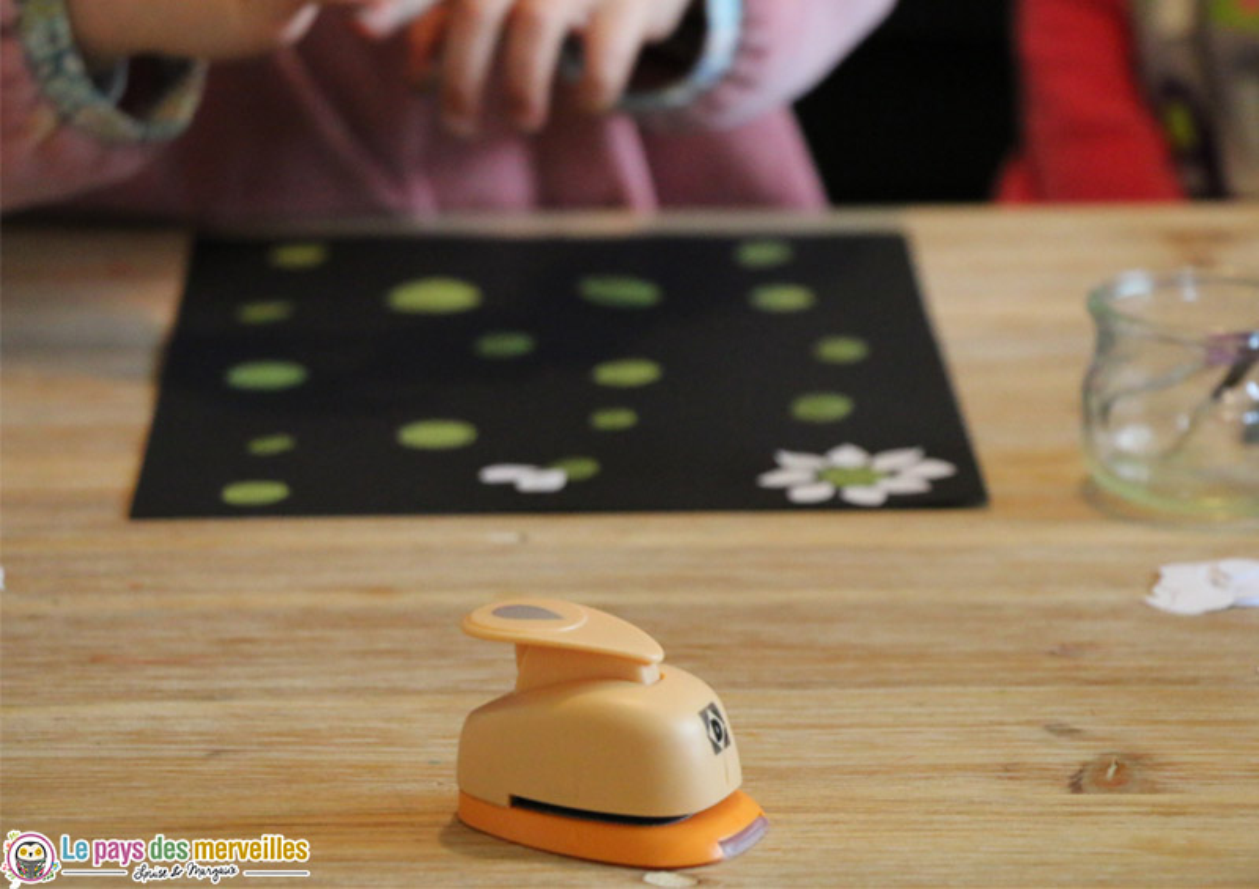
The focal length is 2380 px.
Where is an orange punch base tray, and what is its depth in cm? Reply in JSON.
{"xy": [627, 841], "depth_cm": 63.3}
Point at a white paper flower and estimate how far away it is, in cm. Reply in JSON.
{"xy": [855, 474], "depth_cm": 83.0}
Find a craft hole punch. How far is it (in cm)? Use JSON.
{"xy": [600, 746], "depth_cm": 62.9}
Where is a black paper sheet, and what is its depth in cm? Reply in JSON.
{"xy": [554, 379], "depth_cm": 90.0}
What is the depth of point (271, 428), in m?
0.86
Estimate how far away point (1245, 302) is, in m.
0.85
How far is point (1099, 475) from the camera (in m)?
0.82
